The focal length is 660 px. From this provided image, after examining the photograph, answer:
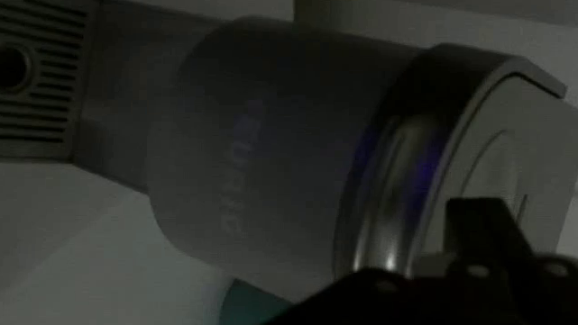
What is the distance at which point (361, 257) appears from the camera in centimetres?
22.1

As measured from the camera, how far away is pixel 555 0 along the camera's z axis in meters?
0.66

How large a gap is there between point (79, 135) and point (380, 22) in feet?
1.51

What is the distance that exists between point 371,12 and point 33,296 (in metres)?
0.51

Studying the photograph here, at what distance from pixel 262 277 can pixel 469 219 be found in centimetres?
12.7

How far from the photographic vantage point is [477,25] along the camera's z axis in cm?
72.4

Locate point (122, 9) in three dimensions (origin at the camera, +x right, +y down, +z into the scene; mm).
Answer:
(-109, -101, 453)

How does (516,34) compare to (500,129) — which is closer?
(500,129)

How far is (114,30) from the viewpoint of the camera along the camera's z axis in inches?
17.59

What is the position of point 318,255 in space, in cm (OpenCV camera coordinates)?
(1.1, 3.3, 23.3)

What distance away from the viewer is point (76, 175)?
1.591 feet

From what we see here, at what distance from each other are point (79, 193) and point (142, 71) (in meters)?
0.11

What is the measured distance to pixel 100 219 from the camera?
1.685 feet

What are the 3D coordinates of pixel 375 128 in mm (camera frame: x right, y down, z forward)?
(29, -11, 219)

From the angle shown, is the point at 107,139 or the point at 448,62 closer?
the point at 448,62

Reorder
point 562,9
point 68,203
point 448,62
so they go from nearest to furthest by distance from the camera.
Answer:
point 448,62, point 68,203, point 562,9

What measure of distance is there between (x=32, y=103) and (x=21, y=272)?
0.13m

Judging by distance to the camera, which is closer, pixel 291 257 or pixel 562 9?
pixel 291 257

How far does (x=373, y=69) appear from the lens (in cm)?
23.7

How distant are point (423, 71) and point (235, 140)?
0.241ft

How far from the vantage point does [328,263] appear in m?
0.23

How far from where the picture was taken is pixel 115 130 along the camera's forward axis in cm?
43.7

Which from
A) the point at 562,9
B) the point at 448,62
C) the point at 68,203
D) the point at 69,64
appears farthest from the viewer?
the point at 562,9
